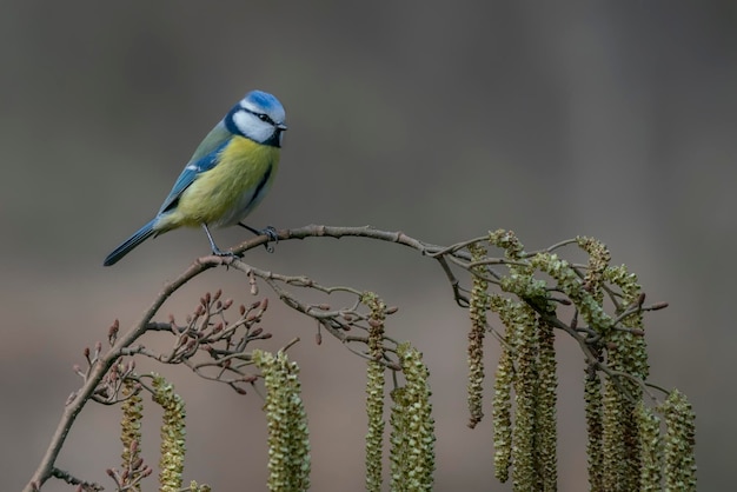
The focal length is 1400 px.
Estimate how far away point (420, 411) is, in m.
0.48
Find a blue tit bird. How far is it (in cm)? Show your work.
Location: (221, 175)
Edges: (108, 265), (283, 107)
Size in the image = sqrt((283 - 108)^2 + (265 - 107)^2) = 236 px
True size: about 11.6 cm
Depth = focal length * true size / size in the image = 1400 * 11.6 / 236 = 68.8 cm
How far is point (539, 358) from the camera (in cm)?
50.7
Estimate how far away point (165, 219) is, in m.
0.70
